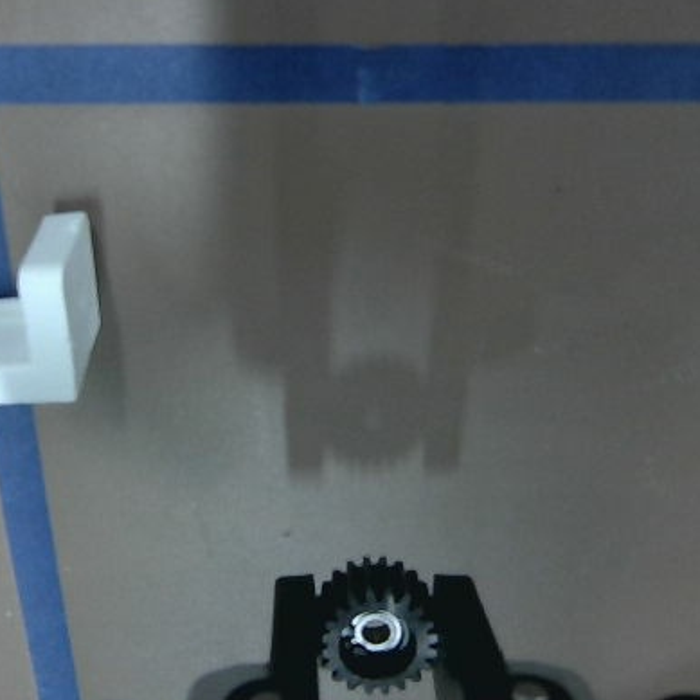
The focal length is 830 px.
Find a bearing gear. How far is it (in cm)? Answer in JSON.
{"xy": [382, 639], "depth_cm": 13.7}
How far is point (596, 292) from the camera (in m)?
0.16
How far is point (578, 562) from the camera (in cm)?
19.1
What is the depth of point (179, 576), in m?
0.19
